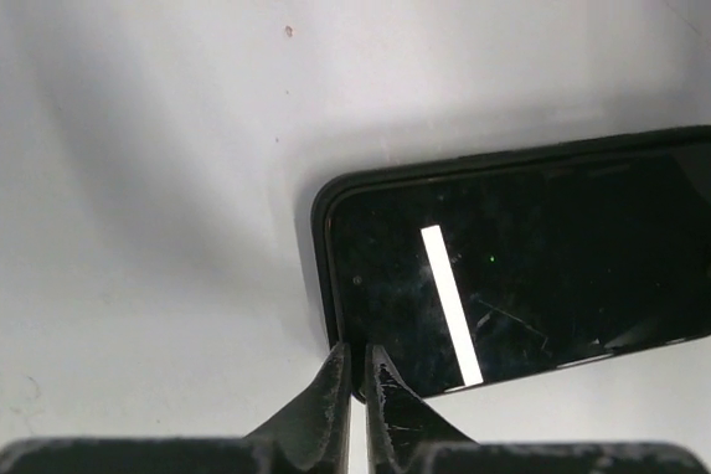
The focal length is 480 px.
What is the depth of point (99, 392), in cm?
15.3
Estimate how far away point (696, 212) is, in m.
0.171
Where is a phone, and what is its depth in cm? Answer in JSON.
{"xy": [498, 267], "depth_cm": 16.1}
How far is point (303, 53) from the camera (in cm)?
13.9
